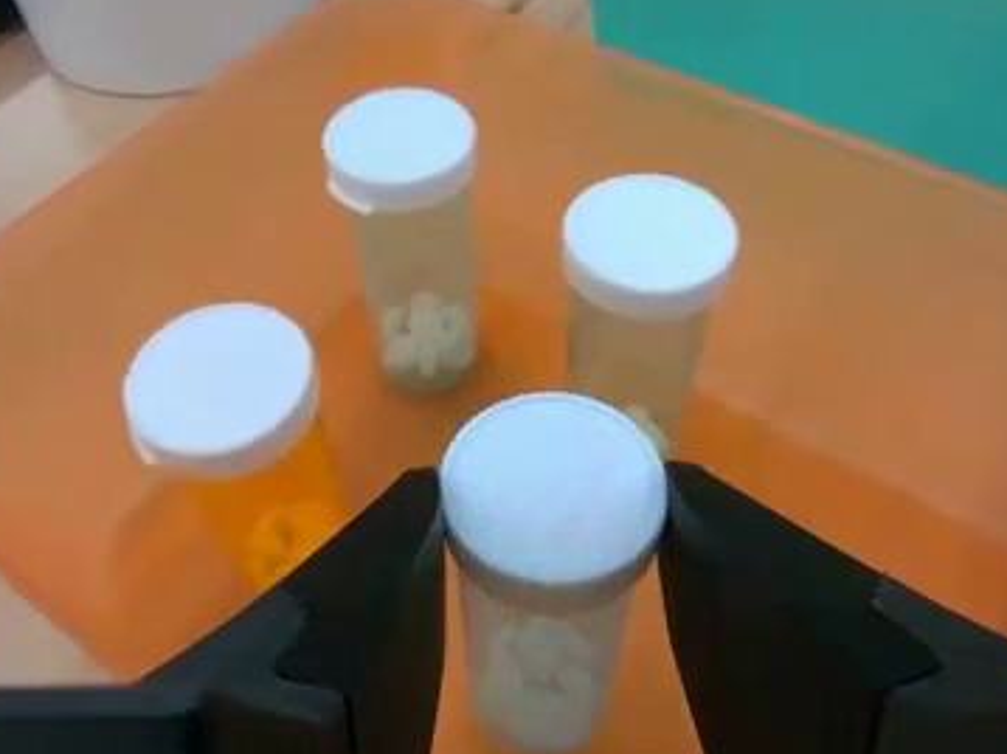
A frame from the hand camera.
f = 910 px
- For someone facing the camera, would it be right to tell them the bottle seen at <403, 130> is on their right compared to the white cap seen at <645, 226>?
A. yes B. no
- A.
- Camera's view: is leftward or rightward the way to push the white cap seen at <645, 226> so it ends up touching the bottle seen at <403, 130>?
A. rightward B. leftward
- B.
